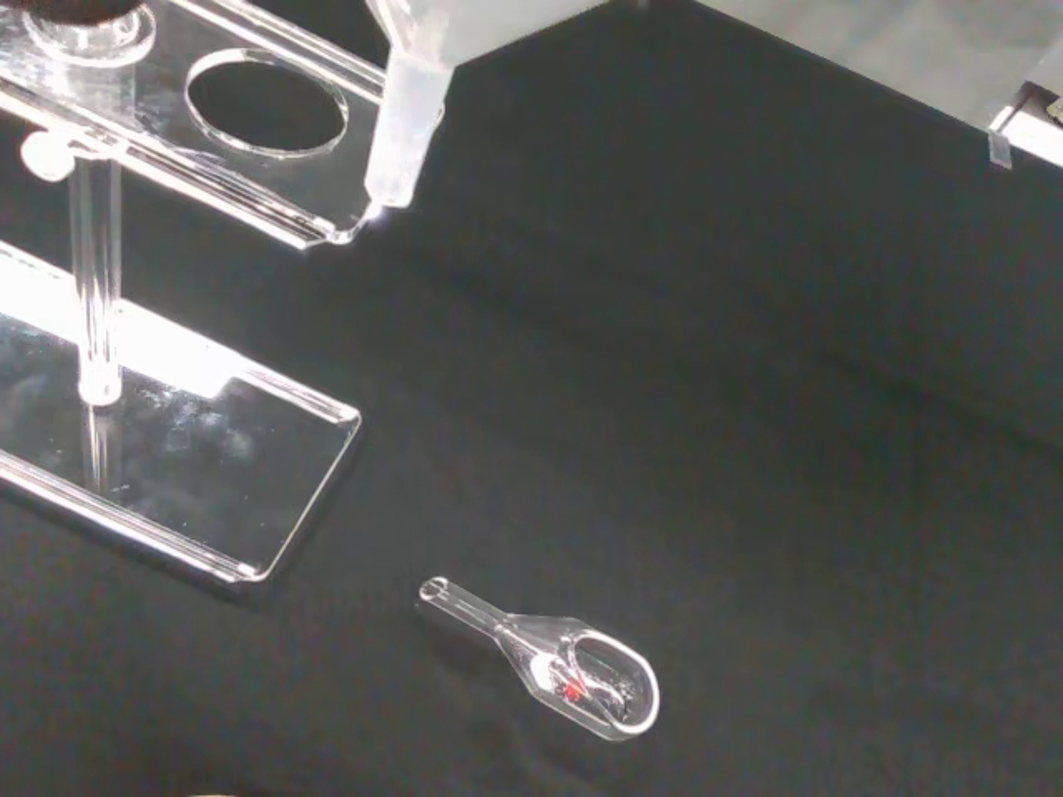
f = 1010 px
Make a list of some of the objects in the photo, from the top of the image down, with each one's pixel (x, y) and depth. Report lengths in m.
1. clear glass tube: [95, 186]; 0.334 m
2. clear acrylic rack: [118, 415]; 0.427 m

